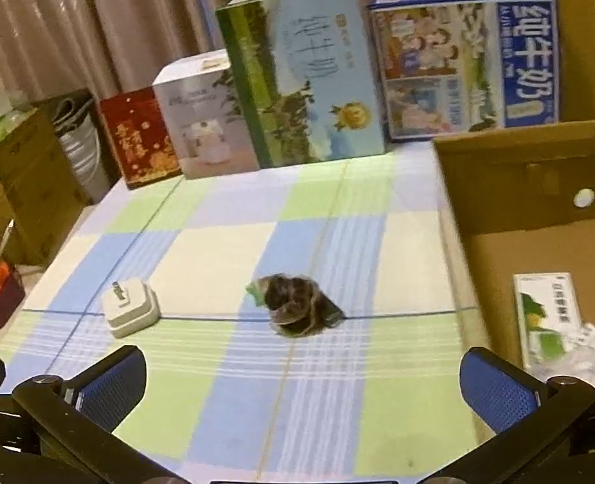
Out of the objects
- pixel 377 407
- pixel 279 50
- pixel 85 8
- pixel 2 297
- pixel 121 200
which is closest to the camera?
pixel 377 407

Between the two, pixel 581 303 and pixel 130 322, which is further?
pixel 130 322

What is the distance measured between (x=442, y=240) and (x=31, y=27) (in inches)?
75.02

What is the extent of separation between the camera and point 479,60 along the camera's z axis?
25.28 inches

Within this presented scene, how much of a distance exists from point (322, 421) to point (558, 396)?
0.339m

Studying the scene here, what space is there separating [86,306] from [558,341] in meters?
0.554

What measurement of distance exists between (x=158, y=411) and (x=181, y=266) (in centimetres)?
23.0

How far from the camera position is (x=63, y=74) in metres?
1.751

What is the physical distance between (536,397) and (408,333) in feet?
1.223

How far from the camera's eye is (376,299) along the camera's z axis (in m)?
0.499

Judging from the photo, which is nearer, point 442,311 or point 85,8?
point 442,311

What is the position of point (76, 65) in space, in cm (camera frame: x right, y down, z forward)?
(-88.4, -69.7, 168.5)

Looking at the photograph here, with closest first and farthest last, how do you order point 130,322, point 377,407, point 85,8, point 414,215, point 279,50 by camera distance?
point 377,407
point 130,322
point 414,215
point 279,50
point 85,8

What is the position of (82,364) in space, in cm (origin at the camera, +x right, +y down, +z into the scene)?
(-24.9, 14.2, 50.6)

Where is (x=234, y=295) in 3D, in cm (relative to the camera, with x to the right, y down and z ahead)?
(-7.3, 6.3, 55.4)

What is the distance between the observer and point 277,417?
405 millimetres

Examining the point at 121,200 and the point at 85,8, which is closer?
the point at 121,200

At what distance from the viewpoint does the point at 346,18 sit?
0.614 meters

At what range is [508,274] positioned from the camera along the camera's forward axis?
473 mm

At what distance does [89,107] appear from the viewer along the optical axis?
1.648m

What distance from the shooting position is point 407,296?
49.0 centimetres

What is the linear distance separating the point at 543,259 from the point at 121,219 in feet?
2.068

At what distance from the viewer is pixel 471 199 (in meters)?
0.505
